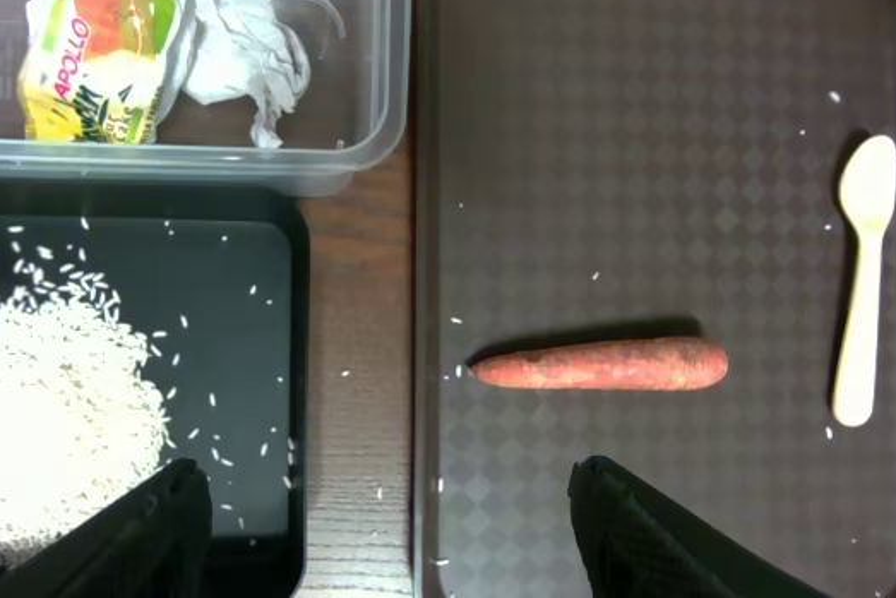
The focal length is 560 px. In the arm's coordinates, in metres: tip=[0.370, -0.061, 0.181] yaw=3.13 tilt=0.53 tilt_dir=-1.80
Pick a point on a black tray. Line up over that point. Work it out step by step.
Black tray: at (185, 273)
Where the gripper would land: (335, 380)
Offset right in the picture ≈ -0.075 m
Offset up in the picture ≈ 0.052 m
Picture right, in the arm's axes = (cos(yaw), sin(yaw)) = (cos(3.13), sin(3.13)) = (-1.000, 0.012)
Picture up, in the arm's axes = (-sin(yaw), cos(yaw)) = (-0.012, -1.000)
Move = offset right · picture right + offset up · picture up = -0.075 · (-1.000, 0.012) + 0.052 · (-0.012, -1.000) = (0.074, -0.053) m
New position = tip + move = (0.370, -0.061) + (0.074, -0.053) = (0.444, -0.114) m
Distance to move = √(0.074² + (-0.053)²) = 0.091 m
Lined up before the move (within 0.02 m)? 0.091 ≥ 0.02, so no
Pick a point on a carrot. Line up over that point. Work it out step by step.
Carrot: at (677, 364)
Where the gripper would land: (335, 380)
Offset right in the picture ≈ 0.166 m
Offset up in the picture ≈ 0.011 m
Picture right, in the arm's axes = (cos(yaw), sin(yaw)) = (cos(3.13), sin(3.13)) = (-1.000, 0.012)
Picture up, in the arm's axes = (-sin(yaw), cos(yaw)) = (-0.012, -1.000)
Move = offset right · picture right + offset up · picture up = 0.166 · (-1.000, 0.012) + 0.011 · (-0.012, -1.000) = (-0.166, -0.009) m
New position = tip + move = (0.370, -0.061) + (-0.166, -0.009) = (0.204, -0.070) m
Distance to move = √((-0.166)² + (-0.009)²) = 0.166 m
Lined up before the move (within 0.02 m)? 0.166 ≥ 0.02, so no
